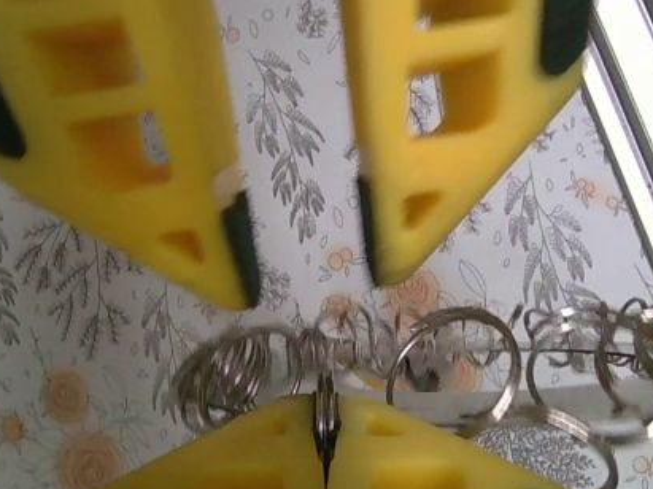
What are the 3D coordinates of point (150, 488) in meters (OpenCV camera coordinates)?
(-0.019, 0.026, 0.068)

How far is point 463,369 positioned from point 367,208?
0.819ft

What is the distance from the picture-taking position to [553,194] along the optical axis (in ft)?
1.015

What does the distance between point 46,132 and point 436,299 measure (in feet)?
0.868

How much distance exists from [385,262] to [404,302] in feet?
0.789

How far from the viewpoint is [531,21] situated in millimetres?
67

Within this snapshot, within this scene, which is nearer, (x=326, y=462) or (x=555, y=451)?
(x=326, y=462)

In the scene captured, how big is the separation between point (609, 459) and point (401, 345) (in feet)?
0.359

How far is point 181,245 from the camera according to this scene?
0.080 metres

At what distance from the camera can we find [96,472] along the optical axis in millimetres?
341

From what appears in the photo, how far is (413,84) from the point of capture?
321 millimetres

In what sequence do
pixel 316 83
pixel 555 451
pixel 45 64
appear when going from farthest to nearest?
pixel 316 83
pixel 555 451
pixel 45 64

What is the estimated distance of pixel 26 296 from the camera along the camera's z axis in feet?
1.160

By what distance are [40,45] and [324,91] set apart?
274mm

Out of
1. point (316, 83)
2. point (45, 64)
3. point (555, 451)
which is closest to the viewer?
point (45, 64)

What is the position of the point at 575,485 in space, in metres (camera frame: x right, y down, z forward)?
(0.118, 0.113, 0.301)

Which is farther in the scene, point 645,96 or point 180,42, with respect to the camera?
point 645,96

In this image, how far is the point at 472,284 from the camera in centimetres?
31.4

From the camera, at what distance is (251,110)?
0.337 metres

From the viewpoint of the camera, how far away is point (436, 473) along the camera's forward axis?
0.240ft

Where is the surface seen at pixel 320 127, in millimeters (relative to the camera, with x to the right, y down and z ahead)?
(-4, -63, 331)

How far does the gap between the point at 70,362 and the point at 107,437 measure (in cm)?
4.6
